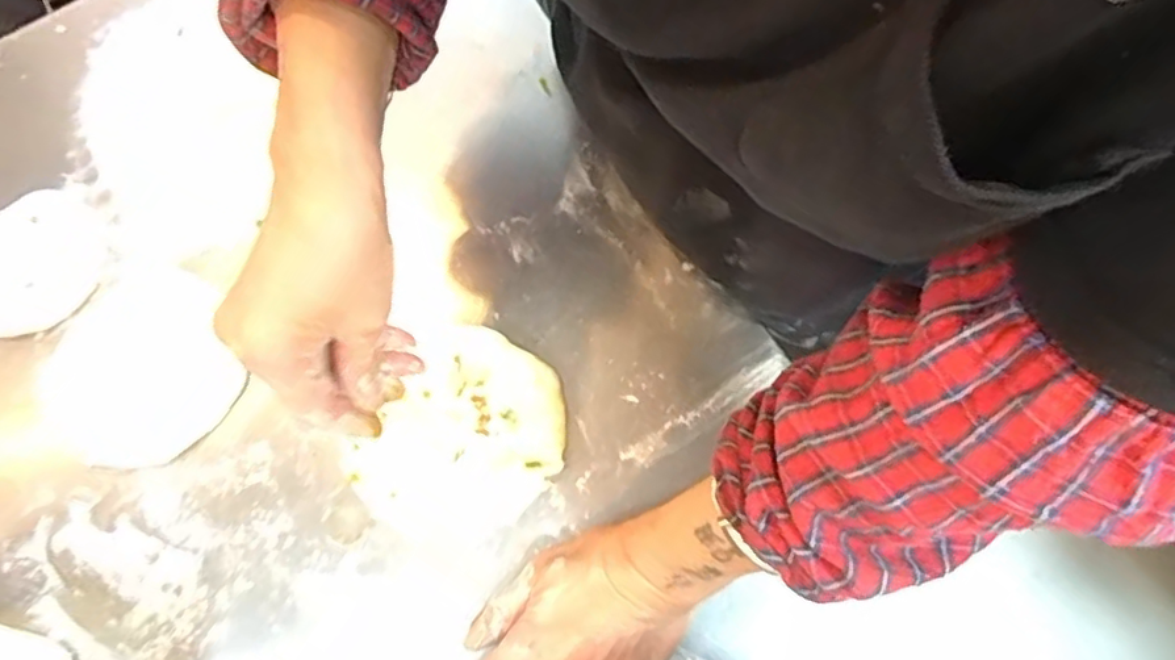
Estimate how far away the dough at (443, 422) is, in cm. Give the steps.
Endpoints: (344, 450), (565, 450)
Real size ≈ 13.4 cm
Size in pixels = 565 − 344 = 221 px
Focal length ≈ 730 px
Depth = focal length × real size ÷ size in pixels = 730 × 13.4 ÷ 221 = 44.3 cm
